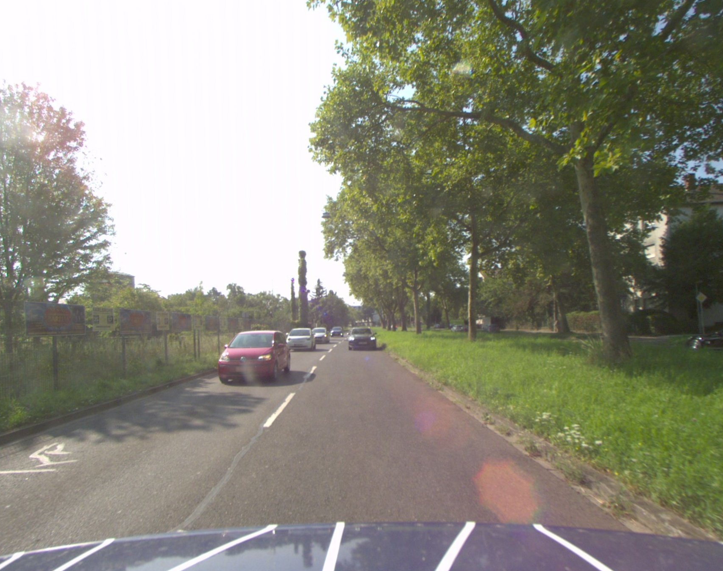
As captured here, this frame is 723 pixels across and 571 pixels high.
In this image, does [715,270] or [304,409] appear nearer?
[304,409]

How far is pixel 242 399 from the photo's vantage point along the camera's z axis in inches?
339

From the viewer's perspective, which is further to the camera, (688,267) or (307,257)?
(307,257)

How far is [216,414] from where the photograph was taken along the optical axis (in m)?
7.14

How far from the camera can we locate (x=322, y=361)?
17.6 m

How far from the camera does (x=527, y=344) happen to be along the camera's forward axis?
15.8m

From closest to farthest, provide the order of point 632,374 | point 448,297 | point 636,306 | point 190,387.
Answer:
point 632,374 → point 190,387 → point 636,306 → point 448,297

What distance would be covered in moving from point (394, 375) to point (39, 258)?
1486 cm

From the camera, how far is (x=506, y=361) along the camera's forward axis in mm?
11244

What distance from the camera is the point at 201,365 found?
14052 mm

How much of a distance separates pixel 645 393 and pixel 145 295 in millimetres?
41164

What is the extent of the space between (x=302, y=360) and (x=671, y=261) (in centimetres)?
3641

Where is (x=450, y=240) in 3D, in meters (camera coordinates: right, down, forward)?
(5.19, -2.58, 23.76)

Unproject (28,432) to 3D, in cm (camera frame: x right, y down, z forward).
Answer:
(-521, 227, 549)

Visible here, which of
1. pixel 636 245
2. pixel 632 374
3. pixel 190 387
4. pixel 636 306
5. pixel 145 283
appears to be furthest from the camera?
pixel 145 283

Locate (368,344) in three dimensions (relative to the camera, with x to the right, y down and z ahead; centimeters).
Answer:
(36, 399, 2555)

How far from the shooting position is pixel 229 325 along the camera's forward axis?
19503mm

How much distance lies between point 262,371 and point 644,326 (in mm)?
37815

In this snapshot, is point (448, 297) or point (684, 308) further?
point (448, 297)

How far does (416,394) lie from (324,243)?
26640 millimetres

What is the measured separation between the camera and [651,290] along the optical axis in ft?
128

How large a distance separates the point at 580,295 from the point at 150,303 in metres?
48.9

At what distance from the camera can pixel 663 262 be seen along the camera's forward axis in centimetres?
4027
